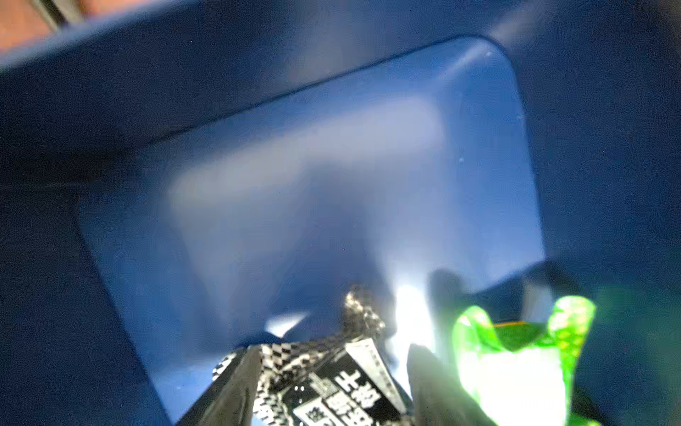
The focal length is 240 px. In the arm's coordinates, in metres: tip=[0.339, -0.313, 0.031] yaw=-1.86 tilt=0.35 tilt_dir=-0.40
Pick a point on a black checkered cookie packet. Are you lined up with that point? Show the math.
Black checkered cookie packet: at (289, 360)
Where the gripper would land: (336, 352)
Error right in the picture ≈ -0.020 m
Error up in the picture ≈ -0.008 m
Picture right, in the arm's axes = (cos(yaw), sin(yaw)) = (cos(-1.86), sin(-1.86)) = (-0.285, -0.958)
Picture up, in the arm's axes = (-sin(yaw), cos(yaw)) = (0.958, -0.285)
Move = error right × picture right + error up × picture up = -0.020 × (-0.285, -0.958) + (-0.008) × (0.958, -0.285) = (-0.002, 0.021) m
Target = tip + move = (0.339, -0.313) + (-0.002, 0.021) = (0.337, -0.292) m
Distance to move = √((-0.002)² + 0.021²) = 0.021 m
Lined up (within 0.02 m)? 0.021 ≥ 0.02, so no
